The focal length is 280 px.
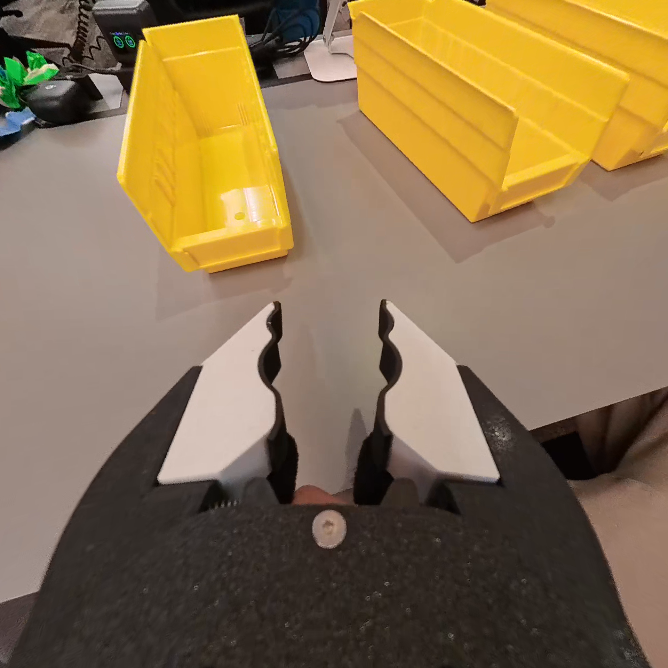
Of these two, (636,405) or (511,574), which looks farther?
(636,405)

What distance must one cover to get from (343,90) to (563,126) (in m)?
0.327

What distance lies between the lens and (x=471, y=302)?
0.244 metres

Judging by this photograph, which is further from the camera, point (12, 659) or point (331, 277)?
point (331, 277)

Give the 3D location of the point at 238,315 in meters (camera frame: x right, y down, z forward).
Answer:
(-0.085, -0.017, 0.249)

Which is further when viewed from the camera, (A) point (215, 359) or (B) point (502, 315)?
(B) point (502, 315)

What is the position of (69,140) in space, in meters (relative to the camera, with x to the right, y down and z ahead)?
(-0.381, -0.279, 0.403)

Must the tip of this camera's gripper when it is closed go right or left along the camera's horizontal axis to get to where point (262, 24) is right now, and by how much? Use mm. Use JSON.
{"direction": "left", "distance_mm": 406}

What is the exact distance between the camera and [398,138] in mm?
340

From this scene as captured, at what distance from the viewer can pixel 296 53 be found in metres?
0.503

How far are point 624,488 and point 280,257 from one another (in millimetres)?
352

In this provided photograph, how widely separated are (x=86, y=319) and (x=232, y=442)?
0.276 m

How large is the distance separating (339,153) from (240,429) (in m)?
0.384

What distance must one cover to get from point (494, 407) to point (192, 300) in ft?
0.844

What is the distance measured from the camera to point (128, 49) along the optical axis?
43.2 centimetres

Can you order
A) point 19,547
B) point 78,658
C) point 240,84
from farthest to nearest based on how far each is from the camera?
1. point 240,84
2. point 19,547
3. point 78,658

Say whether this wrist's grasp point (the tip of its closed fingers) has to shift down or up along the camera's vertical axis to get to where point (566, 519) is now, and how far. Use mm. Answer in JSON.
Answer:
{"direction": "down", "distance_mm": 51}

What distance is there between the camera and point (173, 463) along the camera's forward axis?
6.4 cm

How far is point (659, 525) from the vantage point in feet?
0.651

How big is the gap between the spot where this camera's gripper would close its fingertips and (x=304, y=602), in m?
0.124

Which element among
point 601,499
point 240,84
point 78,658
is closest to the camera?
point 78,658

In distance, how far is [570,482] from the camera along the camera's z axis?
250 mm

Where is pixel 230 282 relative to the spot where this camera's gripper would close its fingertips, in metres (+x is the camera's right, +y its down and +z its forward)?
(-0.098, -0.035, 0.114)

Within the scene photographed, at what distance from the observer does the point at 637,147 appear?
28.2 centimetres

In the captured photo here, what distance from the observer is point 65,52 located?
82.51 inches

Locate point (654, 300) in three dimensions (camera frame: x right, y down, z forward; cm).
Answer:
(26.9, -2.8, 23.5)

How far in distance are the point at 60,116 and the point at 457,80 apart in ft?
1.791
